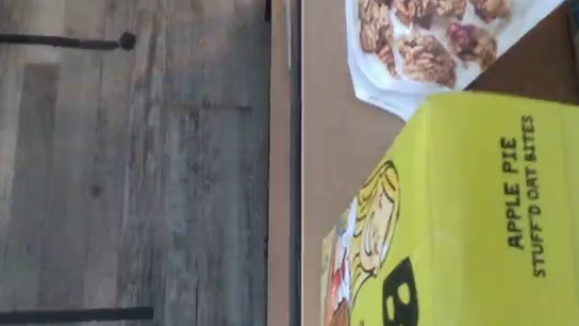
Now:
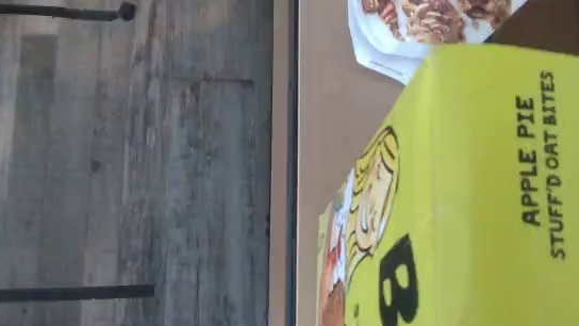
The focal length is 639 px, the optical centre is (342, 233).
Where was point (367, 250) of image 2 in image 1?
[371, 271]
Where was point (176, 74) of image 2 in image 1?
[175, 100]
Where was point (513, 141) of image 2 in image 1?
[499, 175]
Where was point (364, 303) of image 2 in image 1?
[369, 318]
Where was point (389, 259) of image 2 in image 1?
[391, 279]
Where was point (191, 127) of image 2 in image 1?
[190, 152]
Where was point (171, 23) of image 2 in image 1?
[171, 52]
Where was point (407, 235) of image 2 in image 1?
[407, 258]
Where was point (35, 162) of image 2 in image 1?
[37, 187]
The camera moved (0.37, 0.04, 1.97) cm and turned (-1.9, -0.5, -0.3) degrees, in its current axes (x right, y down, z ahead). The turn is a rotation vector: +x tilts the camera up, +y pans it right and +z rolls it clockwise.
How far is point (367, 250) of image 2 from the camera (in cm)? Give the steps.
Same point in image 1: (371, 271)
Lens distortion: small
With the camera's turn undone = (371, 271) rotated by (1.9, 0.5, 0.3) degrees = (376, 250)
Shift in x = 376 − 367 = 9 px, too small to triangulate
Depth by eye ≈ 17.5 cm
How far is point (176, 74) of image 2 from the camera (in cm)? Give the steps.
Same point in image 1: (175, 100)
Lens distortion: small
With the camera's turn undone = (175, 100) rotated by (1.9, 0.5, 0.3) degrees = (180, 77)
Shift in x = 180 − 176 = 4 px, too small to triangulate
Depth by eye ≈ 106.6 cm
